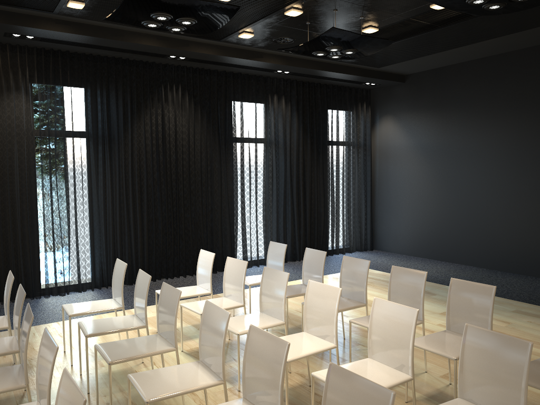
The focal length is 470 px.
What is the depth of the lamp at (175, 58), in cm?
722.4
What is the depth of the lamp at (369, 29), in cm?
635.4
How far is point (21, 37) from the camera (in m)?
6.02
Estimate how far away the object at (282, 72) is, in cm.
835.3
